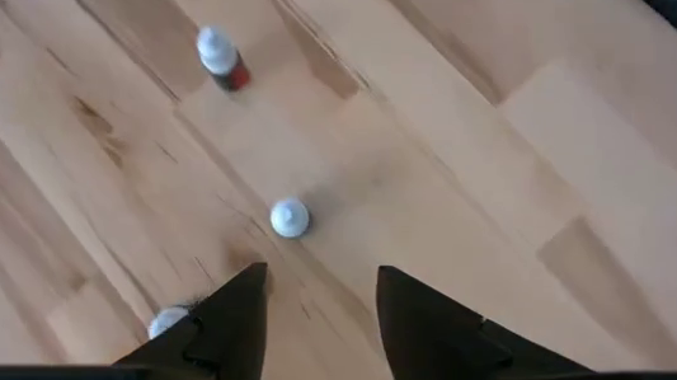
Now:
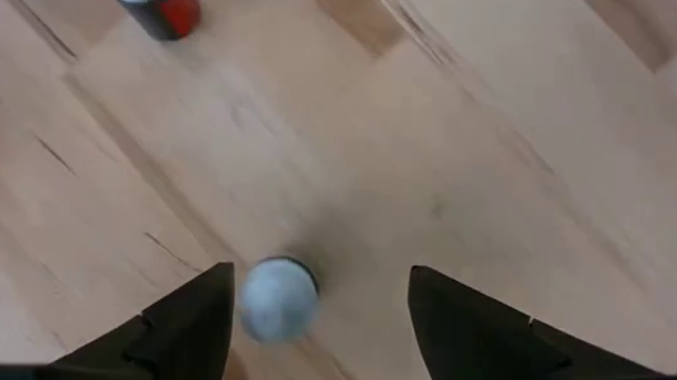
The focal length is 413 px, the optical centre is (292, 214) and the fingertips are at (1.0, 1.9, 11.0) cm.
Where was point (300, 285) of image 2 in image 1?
[301, 211]
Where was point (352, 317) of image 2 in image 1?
[331, 239]
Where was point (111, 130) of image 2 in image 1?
[199, 140]
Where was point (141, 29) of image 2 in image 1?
[216, 86]
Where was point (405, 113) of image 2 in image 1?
[360, 130]
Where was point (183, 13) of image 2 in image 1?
[240, 78]
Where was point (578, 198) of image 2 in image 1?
[458, 178]
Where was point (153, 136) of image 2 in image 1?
[222, 143]
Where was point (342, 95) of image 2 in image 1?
[325, 121]
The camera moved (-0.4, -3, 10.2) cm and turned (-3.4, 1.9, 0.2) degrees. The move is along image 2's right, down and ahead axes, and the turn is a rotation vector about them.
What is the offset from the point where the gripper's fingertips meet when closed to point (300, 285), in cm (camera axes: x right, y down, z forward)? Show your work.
Match in image 1: (301, 211)
Lens distortion: small
Without the rotation = (301, 211) rotated by (3.4, -1.9, -0.2) degrees = (287, 186)
Parallax in y = 186 - 285 = -99 px
Pixels from centre = 186 - 214 = -28 px
Depth = (focal length × move down - pixels from centre × move ahead) / parallax = (413 × (-3) - (-28) × 10.2) / (-99) = (-1239 - (-285.6)) / (-99) = -953.4 / (-99) = 9.6 cm
Right of the camera = (x - centre x) × depth / focal length = (300 - 292) × 9.6 / 413 = 0.2 cm
Down from the camera = (y - centre y) × depth / focal length = (285 - 214) × 9.6 / 413 = 1.7 cm
Offset = (right, down, depth) - fingertips = (0.2, 1.7, 9.6) - (1.0, 1.9, 11.0) = (-0.8, -0.2, -1.4) cm
Is that point where the fingertips would close? yes
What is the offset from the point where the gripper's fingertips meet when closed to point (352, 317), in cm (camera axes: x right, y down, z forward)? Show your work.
Match in image 1: (331, 239)
Lens distortion: small
Without the rotation = (331, 239) rotated by (3.4, -1.9, -0.2) degrees = (317, 214)
Parallax in y = 214 - 317 = -103 px
Pixels from centre = 214 - 214 = 0 px
Depth = (focal length × move down - pixels from centre × move ahead) / parallax = (413 × (-3) - 0 × 10.2) / (-103) = (-1239 - 0) / (-103) = -1239 / (-103) = 12.0 cm
Right of the camera = (x - centre x) × depth / focal length = (352 - 292) × 12.0 / 413 = 1.7 cm
Down from the camera = (y - centre y) × depth / focal length = (317 - 214) × 12.0 / 413 = 3.0 cm
Offset = (right, down, depth) - fingertips = (1.7, 3.0, 12.0) - (1.0, 1.9, 11.0) = (0.7, 1.1, 1.0) cm
Is that point where the fingertips would close? maybe
